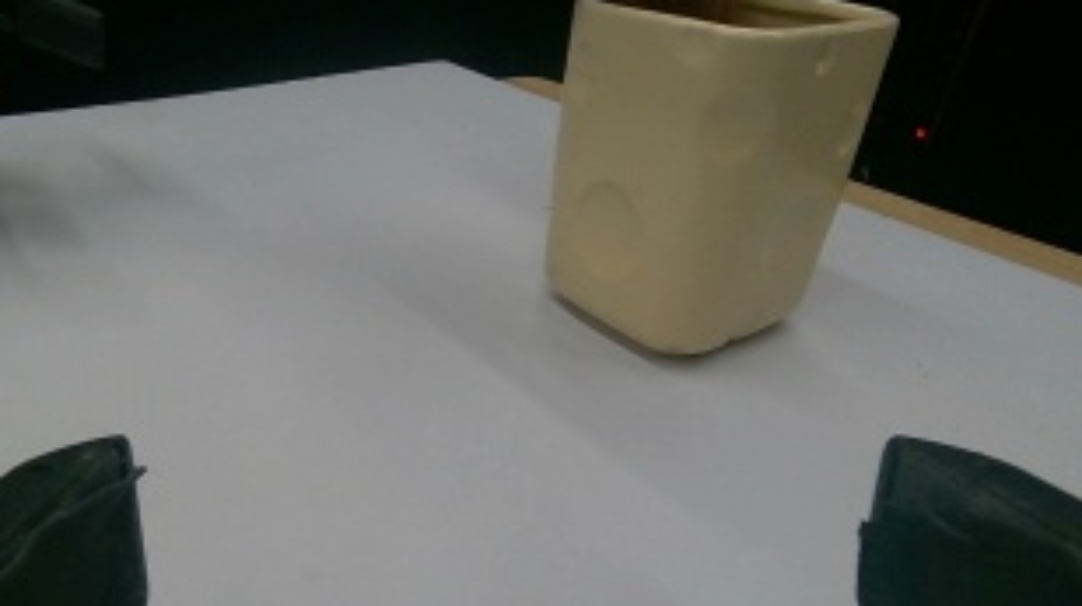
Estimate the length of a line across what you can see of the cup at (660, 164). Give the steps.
Real size: about 9.7 cm
Edge pixels: (556, 149), (841, 190)
Size in the image = sqrt((841 - 556)^2 + (190 - 149)^2) = 288 px
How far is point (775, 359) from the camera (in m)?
0.28
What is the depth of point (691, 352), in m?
0.27
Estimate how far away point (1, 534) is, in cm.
6.7
